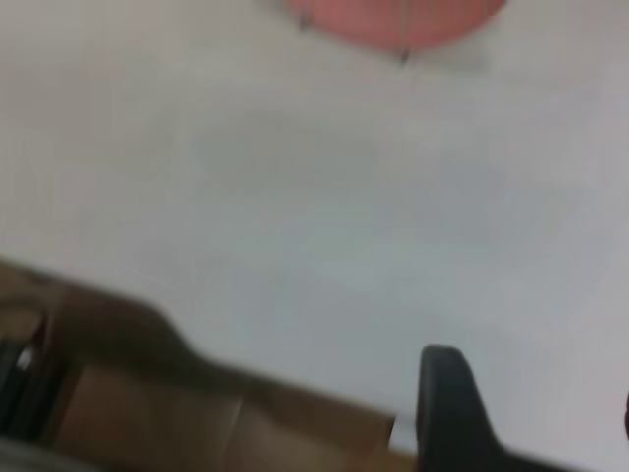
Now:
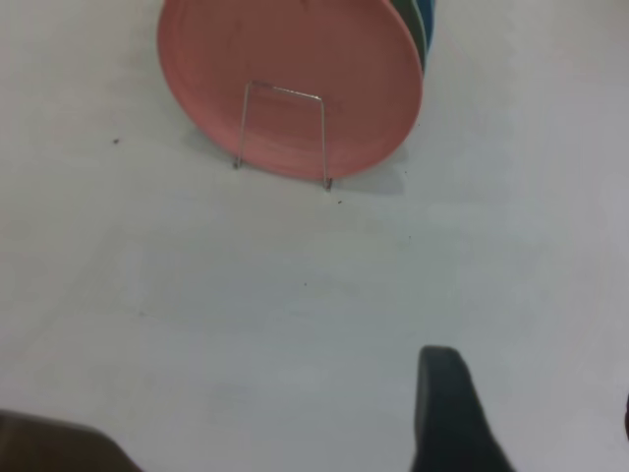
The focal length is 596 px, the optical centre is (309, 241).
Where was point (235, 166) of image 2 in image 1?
[302, 26]
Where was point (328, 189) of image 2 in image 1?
[404, 62]
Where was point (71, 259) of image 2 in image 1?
[128, 122]
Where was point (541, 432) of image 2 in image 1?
[602, 342]
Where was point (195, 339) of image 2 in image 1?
[251, 217]
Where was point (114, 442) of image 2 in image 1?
[170, 311]
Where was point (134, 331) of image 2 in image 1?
[190, 204]
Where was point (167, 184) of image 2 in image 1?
[228, 45]
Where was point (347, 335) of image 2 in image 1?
[408, 226]
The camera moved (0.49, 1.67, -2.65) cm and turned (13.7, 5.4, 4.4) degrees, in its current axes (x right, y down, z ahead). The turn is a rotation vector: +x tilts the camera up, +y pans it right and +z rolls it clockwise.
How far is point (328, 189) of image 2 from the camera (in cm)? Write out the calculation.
Match in image 1: (404, 62)
Lens distortion: small
Corrected for the turn = (404, 62) rotated by (-13.7, -5.4, -4.4) degrees = (336, 206)
Disparity in y = 206 - 189 = 17 px
Pixels from centre = 206 - 241 = -35 px
Depth = (focal length · move down - pixels from centre · move ahead) / disparity = (596 · 1.67 - (-35) · (-2.65)) / 17 = (995.32 - 92.75) / 17 = 902.57 / 17 = 53.1 cm
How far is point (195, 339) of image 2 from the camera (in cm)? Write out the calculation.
Match in image 1: (251, 217)
Lens distortion: small
Corrected for the turn = (251, 217) rotated by (-13.7, -5.4, -4.4) degrees = (195, 369)
Disparity in y = 369 - 339 = 30 px
Pixels from centre = 369 - 241 = 128 px
Depth = (focal length · move down - pixels from centre · move ahead) / disparity = (596 · 1.67 - 128 · (-2.65)) / 30 = (995.32 - (-339.2)) / 30 = 1334.52 / 30 = 44.5 cm
